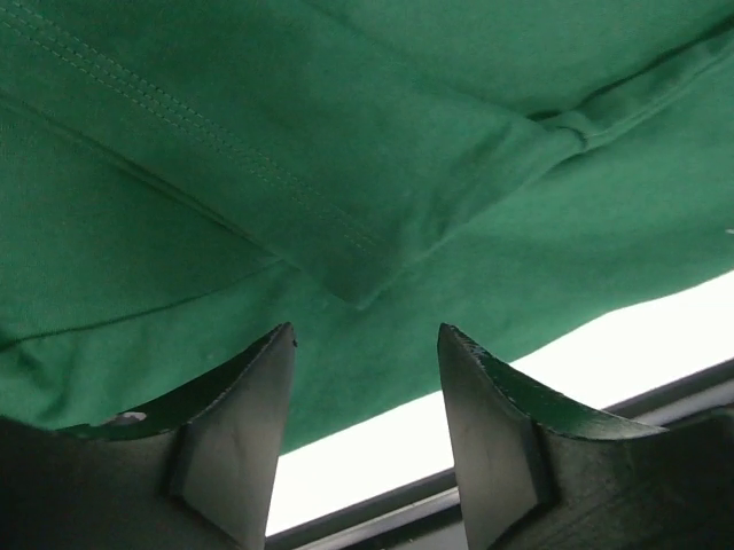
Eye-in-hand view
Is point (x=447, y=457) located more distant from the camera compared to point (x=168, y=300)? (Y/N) Y
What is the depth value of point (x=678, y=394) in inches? 9 inches
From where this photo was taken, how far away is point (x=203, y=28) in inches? 5 inches
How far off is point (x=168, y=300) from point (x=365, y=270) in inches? 3 inches
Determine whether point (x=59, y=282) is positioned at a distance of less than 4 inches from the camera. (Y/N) N
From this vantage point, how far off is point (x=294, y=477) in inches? 8 inches
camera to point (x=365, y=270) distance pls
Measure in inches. 6 inches
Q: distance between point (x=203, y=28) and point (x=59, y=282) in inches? 4 inches
